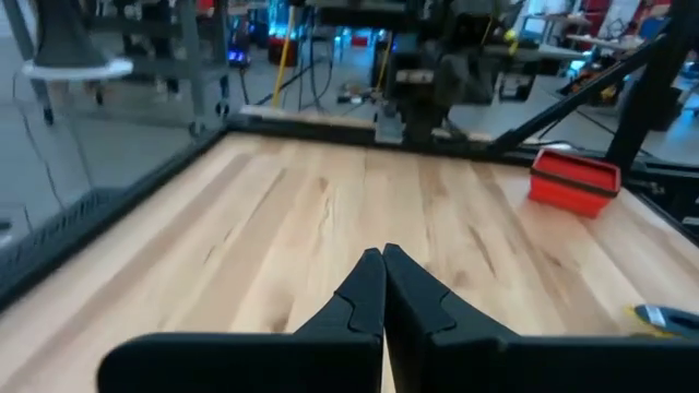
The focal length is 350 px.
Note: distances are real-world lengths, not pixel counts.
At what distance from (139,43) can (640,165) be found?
3230mm

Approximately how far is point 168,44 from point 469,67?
9.575 feet

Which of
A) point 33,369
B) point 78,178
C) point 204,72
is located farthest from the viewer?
point 204,72

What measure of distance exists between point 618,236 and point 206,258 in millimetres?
534

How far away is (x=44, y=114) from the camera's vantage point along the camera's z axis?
263.6 centimetres

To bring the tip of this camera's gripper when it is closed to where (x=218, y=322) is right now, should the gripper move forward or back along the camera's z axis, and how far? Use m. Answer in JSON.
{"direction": "forward", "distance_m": 0.200}

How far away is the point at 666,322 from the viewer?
0.287 metres

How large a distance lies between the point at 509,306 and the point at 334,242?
0.655 feet

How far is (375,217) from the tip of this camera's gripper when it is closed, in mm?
370

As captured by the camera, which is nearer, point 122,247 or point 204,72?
point 122,247

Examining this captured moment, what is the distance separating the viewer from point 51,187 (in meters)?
1.812

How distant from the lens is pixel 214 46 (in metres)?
2.909

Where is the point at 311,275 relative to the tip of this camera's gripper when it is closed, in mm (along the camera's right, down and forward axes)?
(-53, 60, 261)

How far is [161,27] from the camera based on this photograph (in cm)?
250.7

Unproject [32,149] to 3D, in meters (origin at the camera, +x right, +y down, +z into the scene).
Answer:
(-1.972, -0.314, 2.155)

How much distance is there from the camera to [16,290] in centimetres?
31.4

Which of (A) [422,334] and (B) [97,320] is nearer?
(A) [422,334]

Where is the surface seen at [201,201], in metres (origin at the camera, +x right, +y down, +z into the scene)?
(-0.205, 0.002, 0.480)

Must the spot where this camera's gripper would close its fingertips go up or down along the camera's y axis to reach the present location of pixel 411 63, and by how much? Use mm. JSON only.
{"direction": "up", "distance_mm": 184}

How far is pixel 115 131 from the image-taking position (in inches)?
98.40

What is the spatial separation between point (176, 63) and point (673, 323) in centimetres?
303.7

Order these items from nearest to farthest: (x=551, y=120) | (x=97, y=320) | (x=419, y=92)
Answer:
(x=97, y=320) → (x=419, y=92) → (x=551, y=120)

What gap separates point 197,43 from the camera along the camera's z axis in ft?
7.724

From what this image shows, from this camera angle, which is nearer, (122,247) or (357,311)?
(357,311)

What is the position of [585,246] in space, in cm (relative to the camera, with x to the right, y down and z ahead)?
(30.3, 6.0, 45.5)

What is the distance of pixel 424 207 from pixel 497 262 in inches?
5.23

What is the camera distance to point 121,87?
3.356m
